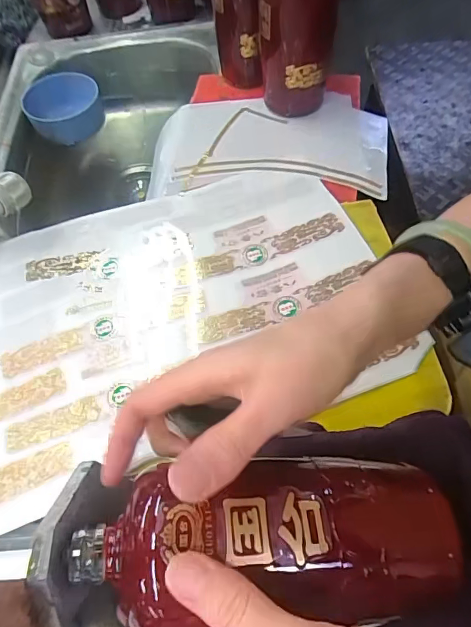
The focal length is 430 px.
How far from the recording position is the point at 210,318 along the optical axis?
0.382 metres

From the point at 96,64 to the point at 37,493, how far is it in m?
0.679

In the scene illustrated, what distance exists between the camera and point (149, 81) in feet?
2.400

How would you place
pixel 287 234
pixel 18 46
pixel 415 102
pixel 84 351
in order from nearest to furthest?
pixel 84 351 < pixel 287 234 < pixel 18 46 < pixel 415 102

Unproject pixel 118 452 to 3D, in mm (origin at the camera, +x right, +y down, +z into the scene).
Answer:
(-63, 74, 227)

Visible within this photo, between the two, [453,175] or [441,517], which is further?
[453,175]

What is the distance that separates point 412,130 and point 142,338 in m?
0.691

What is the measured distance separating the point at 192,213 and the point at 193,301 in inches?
4.40

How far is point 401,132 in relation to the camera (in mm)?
796

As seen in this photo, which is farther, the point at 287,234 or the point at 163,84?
the point at 163,84

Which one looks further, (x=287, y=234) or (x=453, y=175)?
(x=453, y=175)

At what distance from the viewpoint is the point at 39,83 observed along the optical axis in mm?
634

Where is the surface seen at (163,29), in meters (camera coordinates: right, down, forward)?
(-0.117, -0.464, 0.693)

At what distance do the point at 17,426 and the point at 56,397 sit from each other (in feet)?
0.119

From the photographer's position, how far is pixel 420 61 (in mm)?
916

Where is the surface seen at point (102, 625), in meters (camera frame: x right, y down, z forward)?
(-0.064, 0.150, 0.205)

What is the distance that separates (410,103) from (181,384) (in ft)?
2.789

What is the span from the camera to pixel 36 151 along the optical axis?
610 millimetres

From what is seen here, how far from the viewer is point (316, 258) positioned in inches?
16.12

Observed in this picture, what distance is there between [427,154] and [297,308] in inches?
21.53

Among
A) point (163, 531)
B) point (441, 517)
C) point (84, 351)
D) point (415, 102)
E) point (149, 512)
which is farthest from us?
point (415, 102)

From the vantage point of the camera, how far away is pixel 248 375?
20.6 centimetres

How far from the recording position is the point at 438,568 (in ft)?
0.725
